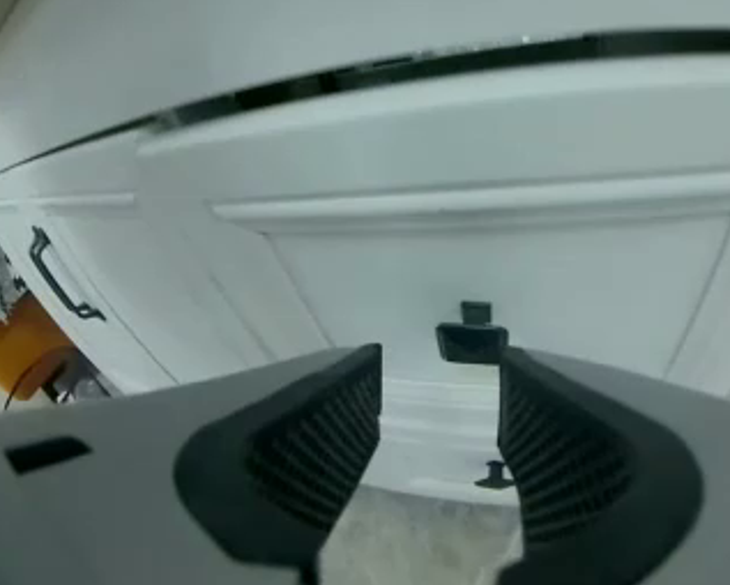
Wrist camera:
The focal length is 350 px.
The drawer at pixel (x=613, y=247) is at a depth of 0.107m.
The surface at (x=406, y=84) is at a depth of 0.087m.
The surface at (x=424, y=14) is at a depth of 0.067m.
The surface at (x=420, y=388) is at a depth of 0.224m.
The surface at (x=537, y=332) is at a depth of 0.155m.
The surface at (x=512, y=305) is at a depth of 0.145m.
